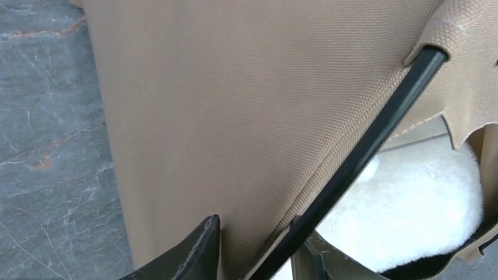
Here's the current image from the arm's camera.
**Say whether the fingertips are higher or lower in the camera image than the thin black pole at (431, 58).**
lower

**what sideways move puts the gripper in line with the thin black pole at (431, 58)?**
right 1.9 in

